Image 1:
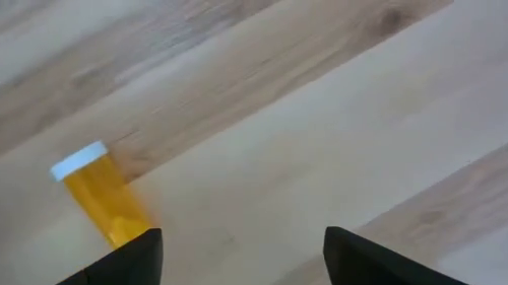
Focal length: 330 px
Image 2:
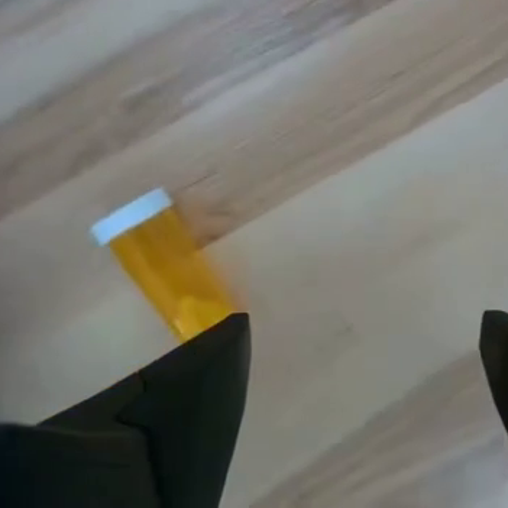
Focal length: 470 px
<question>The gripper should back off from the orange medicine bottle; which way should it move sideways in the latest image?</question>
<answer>Right</answer>
